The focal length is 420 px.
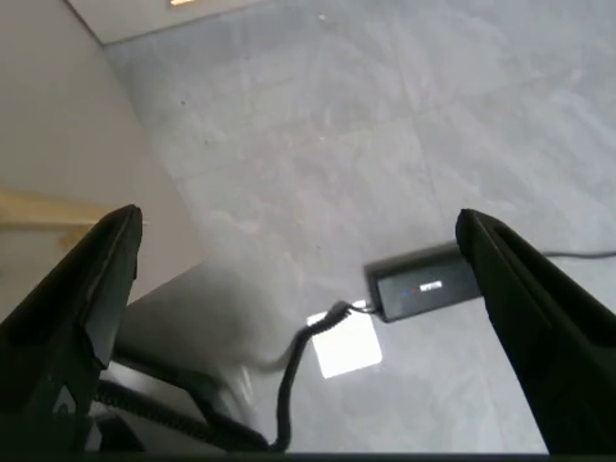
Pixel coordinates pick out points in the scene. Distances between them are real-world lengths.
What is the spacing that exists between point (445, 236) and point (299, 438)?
479 mm

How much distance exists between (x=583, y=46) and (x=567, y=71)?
56mm

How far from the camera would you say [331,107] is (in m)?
0.81

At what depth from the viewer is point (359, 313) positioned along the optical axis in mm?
817

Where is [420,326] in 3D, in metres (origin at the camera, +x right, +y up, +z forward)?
(0.213, -0.184, 0.831)

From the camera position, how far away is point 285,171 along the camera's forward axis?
31.68 inches

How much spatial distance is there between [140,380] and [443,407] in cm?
58.8

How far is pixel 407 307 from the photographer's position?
804mm

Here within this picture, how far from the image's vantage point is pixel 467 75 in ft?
2.76

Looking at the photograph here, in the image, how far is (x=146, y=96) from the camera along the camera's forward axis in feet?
2.55

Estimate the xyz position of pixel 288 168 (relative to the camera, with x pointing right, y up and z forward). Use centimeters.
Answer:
(-4.0, 12.0, 80.5)

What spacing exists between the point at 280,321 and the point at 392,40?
584 mm

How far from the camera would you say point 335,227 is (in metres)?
0.81

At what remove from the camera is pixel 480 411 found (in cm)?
85.3

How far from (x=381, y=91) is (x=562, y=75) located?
0.35 metres

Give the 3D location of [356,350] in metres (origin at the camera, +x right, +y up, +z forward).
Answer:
(0.090, -0.230, 0.819)

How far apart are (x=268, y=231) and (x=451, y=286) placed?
0.36m

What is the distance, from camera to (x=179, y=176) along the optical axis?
0.78 m
